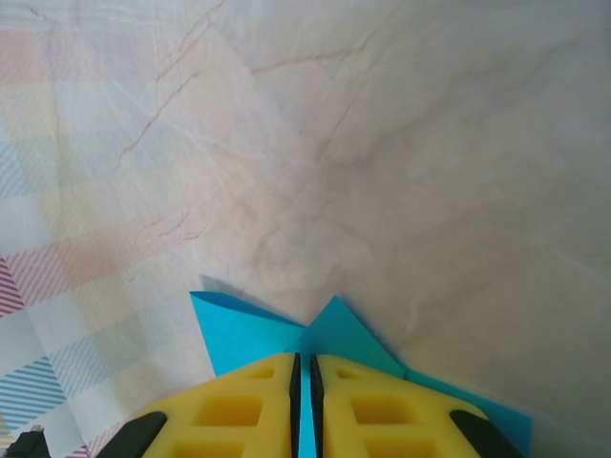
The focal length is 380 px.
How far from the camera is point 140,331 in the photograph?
0.189 meters

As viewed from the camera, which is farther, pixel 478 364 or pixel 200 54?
pixel 200 54

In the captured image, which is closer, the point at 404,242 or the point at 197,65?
the point at 404,242

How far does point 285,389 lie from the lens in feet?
0.231

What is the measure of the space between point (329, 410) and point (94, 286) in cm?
20.7

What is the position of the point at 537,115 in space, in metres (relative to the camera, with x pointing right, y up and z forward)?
(0.029, 0.014, 0.046)

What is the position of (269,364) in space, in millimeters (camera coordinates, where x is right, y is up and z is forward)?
(-7, -29, 82)

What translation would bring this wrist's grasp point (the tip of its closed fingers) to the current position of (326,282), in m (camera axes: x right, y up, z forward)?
(0.004, 0.024, -0.011)

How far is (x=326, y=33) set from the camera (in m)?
0.062

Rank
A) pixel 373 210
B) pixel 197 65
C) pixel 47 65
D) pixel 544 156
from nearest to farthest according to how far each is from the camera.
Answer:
pixel 544 156 < pixel 373 210 < pixel 197 65 < pixel 47 65

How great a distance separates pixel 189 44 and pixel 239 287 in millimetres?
64

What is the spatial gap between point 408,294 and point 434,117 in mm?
31

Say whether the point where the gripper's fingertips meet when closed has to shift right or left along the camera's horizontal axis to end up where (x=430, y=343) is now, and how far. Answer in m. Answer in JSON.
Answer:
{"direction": "right", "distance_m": 0.022}

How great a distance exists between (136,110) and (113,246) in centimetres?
8.3

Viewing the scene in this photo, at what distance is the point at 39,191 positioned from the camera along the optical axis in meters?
0.244

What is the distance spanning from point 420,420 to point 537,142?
0.046 metres

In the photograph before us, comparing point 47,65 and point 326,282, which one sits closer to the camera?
point 326,282

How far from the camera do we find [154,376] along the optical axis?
0.199 m

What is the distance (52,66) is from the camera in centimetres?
15.4

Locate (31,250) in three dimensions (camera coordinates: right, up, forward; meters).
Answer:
(-0.254, -0.019, 0.350)

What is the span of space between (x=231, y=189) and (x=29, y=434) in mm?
139

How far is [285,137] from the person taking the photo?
0.076 meters

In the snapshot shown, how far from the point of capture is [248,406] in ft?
0.230

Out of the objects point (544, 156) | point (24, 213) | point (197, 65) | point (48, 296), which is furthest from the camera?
point (48, 296)

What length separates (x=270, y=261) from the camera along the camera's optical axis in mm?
93

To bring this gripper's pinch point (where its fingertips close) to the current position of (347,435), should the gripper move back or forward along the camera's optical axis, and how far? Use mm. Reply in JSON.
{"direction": "back", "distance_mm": 37}

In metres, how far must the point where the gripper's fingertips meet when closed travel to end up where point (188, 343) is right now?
0.074
